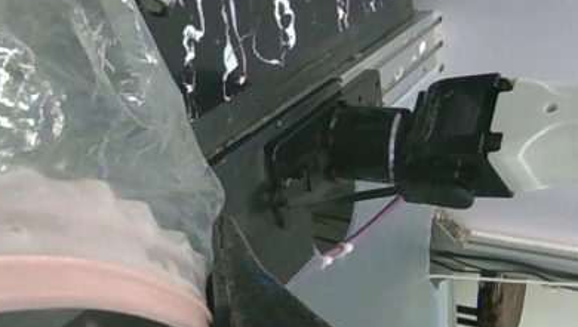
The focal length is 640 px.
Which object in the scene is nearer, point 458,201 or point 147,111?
point 147,111

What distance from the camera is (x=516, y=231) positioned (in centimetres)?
81.5

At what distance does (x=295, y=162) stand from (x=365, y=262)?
0.197 meters

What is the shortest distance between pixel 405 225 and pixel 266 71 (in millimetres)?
341

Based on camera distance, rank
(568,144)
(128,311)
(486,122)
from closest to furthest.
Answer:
1. (128,311)
2. (568,144)
3. (486,122)

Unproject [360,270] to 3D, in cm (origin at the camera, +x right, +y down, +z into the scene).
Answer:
(6.8, 10.4, 63.9)

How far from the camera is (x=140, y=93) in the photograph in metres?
0.354

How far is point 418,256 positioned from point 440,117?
356 mm

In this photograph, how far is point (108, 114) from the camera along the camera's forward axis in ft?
1.104

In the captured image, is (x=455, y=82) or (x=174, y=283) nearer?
(x=174, y=283)

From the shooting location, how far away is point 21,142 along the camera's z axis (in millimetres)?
278

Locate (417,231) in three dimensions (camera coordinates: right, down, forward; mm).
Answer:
(148, 79, 773)

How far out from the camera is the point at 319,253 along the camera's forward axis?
554mm

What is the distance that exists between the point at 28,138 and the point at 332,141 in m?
0.283

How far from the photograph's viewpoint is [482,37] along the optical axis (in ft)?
2.468

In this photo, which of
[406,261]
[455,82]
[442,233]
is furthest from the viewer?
[442,233]

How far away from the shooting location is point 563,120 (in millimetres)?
421

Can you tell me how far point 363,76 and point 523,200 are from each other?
1.043ft

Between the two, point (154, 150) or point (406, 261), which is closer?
point (154, 150)

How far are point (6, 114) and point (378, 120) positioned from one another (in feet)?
0.995

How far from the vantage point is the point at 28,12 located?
0.923 feet

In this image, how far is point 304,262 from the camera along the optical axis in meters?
0.531

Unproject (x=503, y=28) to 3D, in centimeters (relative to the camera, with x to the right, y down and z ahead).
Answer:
(23.6, -15.0, 73.7)
